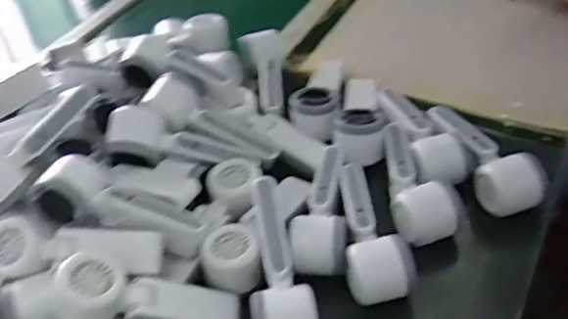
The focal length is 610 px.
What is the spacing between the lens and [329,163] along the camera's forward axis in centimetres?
66.5

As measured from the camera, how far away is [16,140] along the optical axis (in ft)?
2.07

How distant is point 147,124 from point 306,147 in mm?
192

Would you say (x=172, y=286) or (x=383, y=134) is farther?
(x=383, y=134)

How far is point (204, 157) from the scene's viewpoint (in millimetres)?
669

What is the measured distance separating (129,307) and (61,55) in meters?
0.50

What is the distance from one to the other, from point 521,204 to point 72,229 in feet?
1.46

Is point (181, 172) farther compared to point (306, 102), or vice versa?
point (306, 102)

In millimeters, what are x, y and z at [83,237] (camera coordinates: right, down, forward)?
(-184, 72, 558)

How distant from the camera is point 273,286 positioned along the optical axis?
1.826ft

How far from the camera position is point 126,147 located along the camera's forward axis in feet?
2.08

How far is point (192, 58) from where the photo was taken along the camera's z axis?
73.8cm

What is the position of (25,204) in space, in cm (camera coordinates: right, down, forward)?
(-24.7, 4.3, 58.2)

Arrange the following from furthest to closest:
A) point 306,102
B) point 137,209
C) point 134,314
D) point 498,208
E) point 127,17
point 127,17
point 306,102
point 498,208
point 137,209
point 134,314

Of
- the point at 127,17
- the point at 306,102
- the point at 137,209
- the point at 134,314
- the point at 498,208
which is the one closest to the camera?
the point at 134,314

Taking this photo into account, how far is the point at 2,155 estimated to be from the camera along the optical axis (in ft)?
2.06

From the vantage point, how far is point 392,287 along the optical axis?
559mm

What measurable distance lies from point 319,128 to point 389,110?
89 mm

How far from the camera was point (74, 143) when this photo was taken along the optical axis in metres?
0.65

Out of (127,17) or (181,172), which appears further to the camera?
(127,17)

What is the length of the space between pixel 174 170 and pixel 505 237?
1.177ft

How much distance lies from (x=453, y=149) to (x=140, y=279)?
354 mm

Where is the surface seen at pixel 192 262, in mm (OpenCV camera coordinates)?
(-89, 101, 593)
